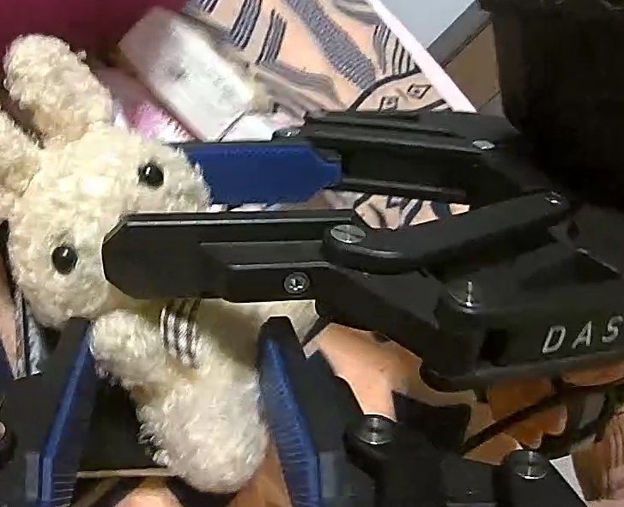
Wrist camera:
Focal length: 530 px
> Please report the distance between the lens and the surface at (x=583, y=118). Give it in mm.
131 millimeters
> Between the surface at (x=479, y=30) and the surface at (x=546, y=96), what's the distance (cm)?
146.2 centimeters
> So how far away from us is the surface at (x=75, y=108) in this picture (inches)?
4.6 inches
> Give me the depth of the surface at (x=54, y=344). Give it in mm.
126 millimeters
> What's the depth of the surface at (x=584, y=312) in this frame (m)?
0.091 meters
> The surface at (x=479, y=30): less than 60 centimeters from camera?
No
